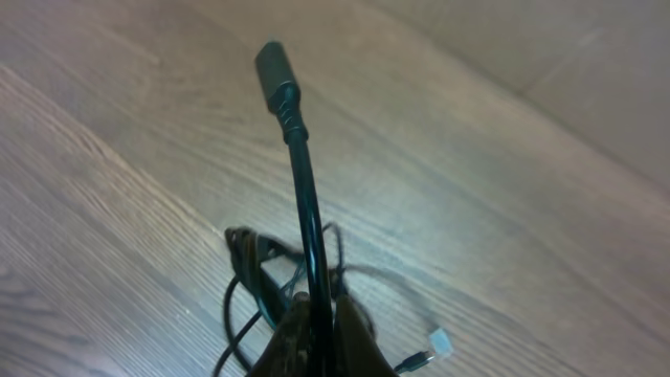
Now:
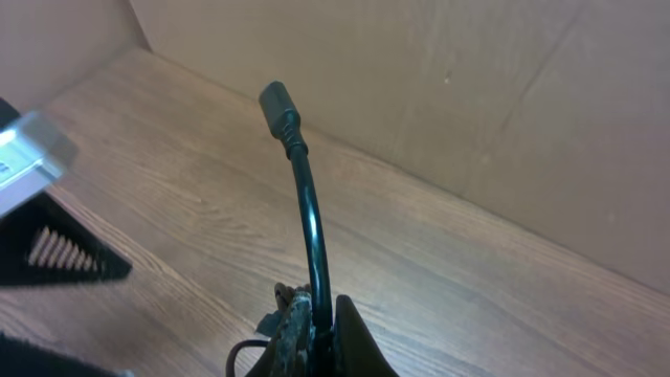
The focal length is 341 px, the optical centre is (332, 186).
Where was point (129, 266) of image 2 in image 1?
moved
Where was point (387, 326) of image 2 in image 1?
[401, 256]
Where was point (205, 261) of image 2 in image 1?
[163, 147]
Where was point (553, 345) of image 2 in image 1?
[603, 298]
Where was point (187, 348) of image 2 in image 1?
[137, 259]
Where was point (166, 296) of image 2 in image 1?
[109, 190]
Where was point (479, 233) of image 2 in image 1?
[537, 148]
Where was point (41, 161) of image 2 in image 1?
moved
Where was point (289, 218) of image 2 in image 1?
hidden
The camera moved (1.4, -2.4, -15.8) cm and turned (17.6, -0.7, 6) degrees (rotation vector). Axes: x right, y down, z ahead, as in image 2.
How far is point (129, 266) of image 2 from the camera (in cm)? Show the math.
Match in image 1: it moved, so can't triangulate
Depth by eye ≈ 24.5 cm
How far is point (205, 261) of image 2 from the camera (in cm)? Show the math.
Match in image 1: (163, 147)
Lens distortion: small
Without the rotation = (163, 147) rotated by (-17.6, 0.7, -6) degrees = (167, 271)
Parallax in x = 167 - 205 = -38 px
Pixels from centre = 167 - 332 = -165 px
Depth = (focal length * move right - pixels from centre * move ahead) / parallax = (341 * 1.4 - (-165) * (-15.8)) / (-38) = (477.4 - 2607) / (-38) = -2129.6 / (-38) = 56.0 cm
